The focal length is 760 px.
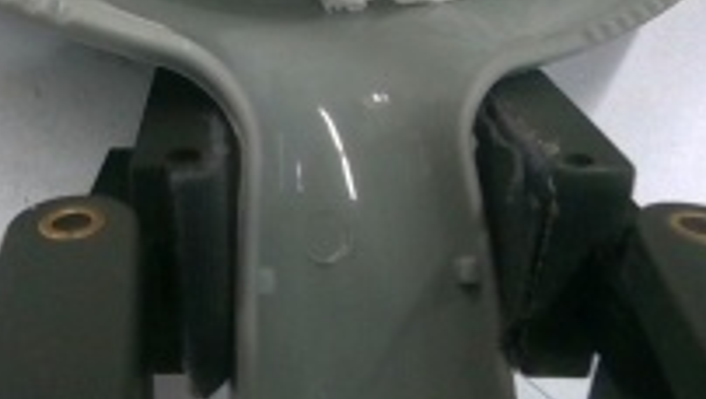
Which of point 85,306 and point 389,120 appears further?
point 389,120

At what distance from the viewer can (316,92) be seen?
0.311 ft

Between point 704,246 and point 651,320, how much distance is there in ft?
0.035

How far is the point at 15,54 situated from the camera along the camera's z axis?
9.9 cm

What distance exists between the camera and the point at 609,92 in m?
0.134

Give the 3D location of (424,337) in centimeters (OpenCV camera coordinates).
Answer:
(0.8, 1.5, 8.5)

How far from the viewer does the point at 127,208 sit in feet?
0.260

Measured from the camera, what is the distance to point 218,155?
0.083 m

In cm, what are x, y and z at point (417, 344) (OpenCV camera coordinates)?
(0.7, 1.6, 8.5)

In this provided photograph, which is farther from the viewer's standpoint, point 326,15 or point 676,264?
point 326,15

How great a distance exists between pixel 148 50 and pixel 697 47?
0.104 metres

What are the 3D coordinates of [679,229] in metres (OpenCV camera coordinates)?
(0.034, 0.003, 0.083)

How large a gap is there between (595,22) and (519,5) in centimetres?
1.4

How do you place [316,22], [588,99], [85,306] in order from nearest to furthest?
[85,306] < [316,22] < [588,99]

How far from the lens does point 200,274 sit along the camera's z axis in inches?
3.21

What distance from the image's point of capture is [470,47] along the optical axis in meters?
0.105

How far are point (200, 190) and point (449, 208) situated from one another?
0.030 metres

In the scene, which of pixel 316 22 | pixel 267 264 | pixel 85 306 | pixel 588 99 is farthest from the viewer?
pixel 588 99

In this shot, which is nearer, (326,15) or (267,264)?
(267,264)

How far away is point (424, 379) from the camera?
0.084m

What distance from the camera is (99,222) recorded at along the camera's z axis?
3.02 inches

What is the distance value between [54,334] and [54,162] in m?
0.042

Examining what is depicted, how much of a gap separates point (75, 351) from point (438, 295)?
0.042m
